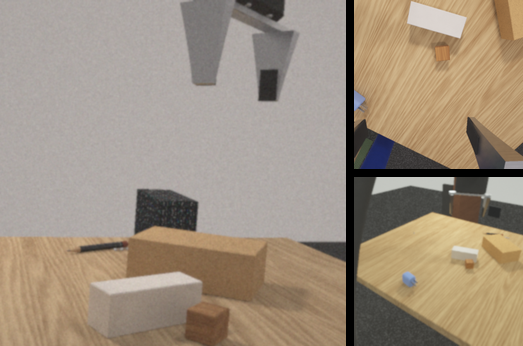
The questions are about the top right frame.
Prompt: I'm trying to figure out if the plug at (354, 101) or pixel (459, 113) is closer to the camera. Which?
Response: The plug at (354, 101) is nearer.

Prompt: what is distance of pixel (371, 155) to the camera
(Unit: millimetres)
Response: The camera is 547 millimetres from pixel (371, 155).

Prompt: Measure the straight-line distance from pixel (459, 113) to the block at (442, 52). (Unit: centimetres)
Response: Estimated: 17.3 centimetres.

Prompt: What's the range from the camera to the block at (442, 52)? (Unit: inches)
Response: It's 11.7 inches away.

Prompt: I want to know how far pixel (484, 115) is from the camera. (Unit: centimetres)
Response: Close to 39.0 centimetres.

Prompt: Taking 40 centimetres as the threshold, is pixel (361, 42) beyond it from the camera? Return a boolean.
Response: false

